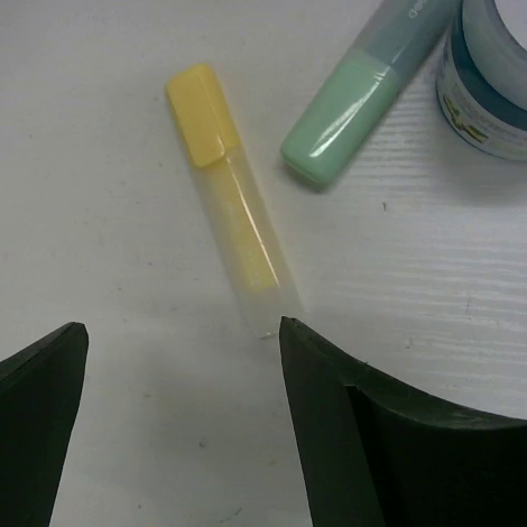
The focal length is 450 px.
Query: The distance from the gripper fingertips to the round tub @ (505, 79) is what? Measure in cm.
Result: 11.1 cm.
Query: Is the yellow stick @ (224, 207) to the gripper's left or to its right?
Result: Right.
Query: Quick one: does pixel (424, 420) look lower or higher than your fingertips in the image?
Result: Lower.
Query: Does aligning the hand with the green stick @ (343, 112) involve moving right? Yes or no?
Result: Yes.
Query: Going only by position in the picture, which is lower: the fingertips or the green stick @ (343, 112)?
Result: The fingertips.
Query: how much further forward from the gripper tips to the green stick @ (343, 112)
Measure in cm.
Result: 6.3 cm.
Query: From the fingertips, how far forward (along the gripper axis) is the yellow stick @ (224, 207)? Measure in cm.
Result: 5.5 cm.
